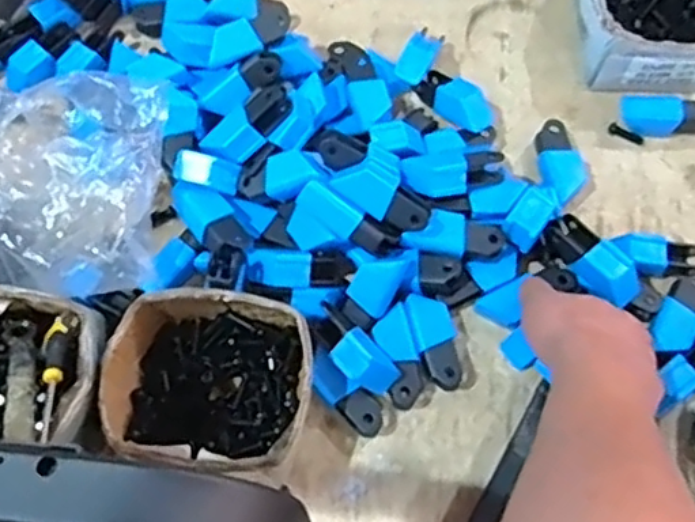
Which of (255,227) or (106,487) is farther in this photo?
(255,227)

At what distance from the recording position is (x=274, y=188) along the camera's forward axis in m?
0.675

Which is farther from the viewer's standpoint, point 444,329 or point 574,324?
point 444,329

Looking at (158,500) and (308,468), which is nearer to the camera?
(158,500)

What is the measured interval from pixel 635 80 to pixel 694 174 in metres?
0.109

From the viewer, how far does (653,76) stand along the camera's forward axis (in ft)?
2.544

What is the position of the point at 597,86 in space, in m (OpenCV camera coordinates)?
(0.255, -0.179, 0.794)

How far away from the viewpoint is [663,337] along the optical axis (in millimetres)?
680

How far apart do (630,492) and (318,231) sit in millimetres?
355

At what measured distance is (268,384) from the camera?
0.656 m

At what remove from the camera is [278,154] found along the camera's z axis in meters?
0.673

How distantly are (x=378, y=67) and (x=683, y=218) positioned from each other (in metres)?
0.329

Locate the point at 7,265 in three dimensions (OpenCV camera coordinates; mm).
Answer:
(-301, 4, 676)

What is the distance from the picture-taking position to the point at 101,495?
323mm

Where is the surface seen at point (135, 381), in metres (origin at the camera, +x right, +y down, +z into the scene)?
(-0.176, 0.100, 0.643)

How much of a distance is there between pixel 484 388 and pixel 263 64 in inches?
13.91

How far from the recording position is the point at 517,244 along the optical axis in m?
0.674

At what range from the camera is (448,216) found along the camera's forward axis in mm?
671

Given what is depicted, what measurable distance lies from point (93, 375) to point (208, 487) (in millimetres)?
294

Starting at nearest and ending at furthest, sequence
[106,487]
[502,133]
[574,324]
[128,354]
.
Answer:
[106,487], [574,324], [128,354], [502,133]

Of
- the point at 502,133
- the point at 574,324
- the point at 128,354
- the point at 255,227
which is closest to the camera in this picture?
the point at 574,324

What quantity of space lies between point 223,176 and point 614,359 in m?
0.363

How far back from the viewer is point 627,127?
777 mm
